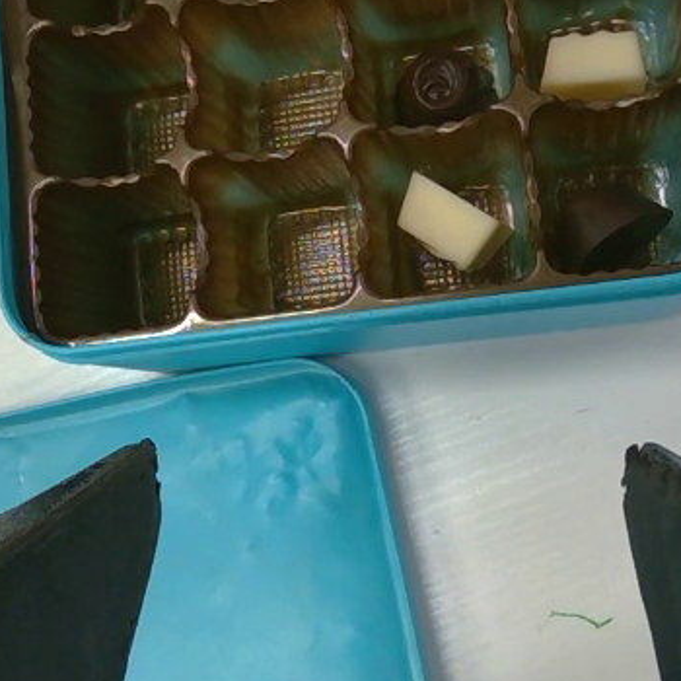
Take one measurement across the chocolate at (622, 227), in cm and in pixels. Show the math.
Physical span ≈ 2.8 cm
Edges: (561, 234), (668, 222)
Span in the image = √((668 - 561)² + (234 - 222)²) = 108 px
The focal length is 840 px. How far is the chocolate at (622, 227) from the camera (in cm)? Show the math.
Depth = focal length · physical span / span in the image = 840 · 2.8 / 108 = 21.8 cm
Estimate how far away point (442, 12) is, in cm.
22.7
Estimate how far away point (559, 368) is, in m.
0.241
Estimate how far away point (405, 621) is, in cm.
24.1
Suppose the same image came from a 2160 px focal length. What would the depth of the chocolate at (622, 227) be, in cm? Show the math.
Depth = focal length · physical span / span in the image = 2160 · 2.8 / 108 = 56.0 cm
